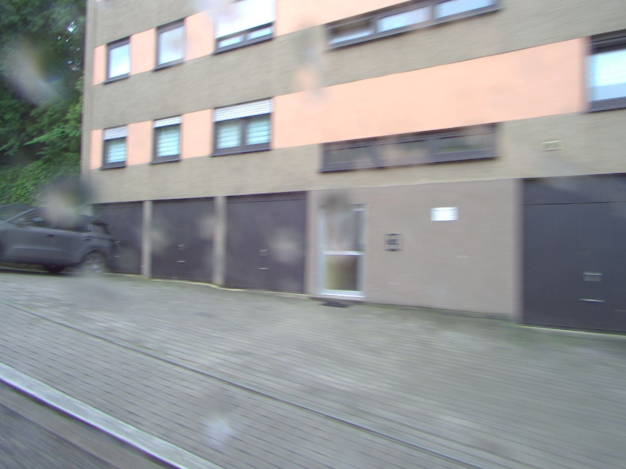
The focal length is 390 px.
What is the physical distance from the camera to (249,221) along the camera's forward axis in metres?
9.75

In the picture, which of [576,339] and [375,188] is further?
[375,188]

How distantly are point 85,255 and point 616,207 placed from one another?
38.3 ft

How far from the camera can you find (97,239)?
10.4 meters

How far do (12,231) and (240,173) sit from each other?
5.25m

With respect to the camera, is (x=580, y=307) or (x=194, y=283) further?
(x=194, y=283)

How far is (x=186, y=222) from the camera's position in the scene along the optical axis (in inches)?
422

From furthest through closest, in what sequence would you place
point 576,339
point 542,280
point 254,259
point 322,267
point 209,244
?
point 209,244, point 254,259, point 322,267, point 542,280, point 576,339

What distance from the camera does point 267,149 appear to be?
9.63 meters

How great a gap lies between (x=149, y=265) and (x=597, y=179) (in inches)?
424

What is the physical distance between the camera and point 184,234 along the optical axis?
1068 centimetres

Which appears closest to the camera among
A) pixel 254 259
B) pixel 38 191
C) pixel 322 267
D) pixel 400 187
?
pixel 400 187

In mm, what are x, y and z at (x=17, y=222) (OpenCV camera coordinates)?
(-6714, -270, 8604)

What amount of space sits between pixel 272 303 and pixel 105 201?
24.0 ft

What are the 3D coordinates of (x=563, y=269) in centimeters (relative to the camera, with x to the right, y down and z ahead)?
(440, 60, 688)

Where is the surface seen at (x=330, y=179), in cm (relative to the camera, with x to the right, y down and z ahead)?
(39, -118, 880)

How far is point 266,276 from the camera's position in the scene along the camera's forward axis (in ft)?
30.9

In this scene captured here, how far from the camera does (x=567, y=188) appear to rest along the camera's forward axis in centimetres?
690

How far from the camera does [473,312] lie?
7375 mm

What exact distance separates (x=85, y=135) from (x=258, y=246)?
7.63 metres

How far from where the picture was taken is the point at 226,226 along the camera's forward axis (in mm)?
10043

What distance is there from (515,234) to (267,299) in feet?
17.0

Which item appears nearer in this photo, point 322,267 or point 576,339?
point 576,339
